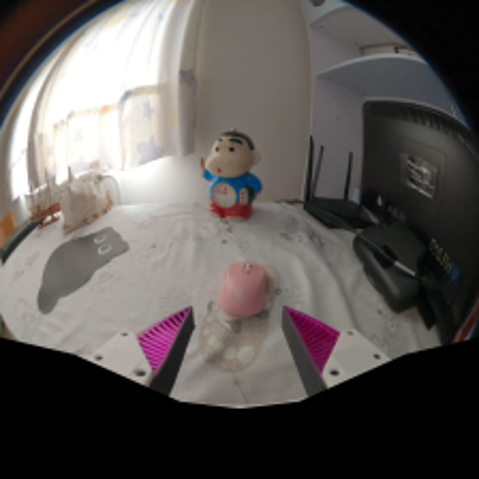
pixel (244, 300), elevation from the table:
0.9 inches
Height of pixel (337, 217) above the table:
1.1 inches
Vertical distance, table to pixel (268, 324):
0.0 inches
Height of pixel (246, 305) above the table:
0.8 inches
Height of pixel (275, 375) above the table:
0.0 inches
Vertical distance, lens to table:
8.8 inches
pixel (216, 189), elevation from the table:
3.0 inches
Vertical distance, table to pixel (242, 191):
3.1 inches
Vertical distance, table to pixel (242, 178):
4.3 inches
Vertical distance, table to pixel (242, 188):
3.5 inches
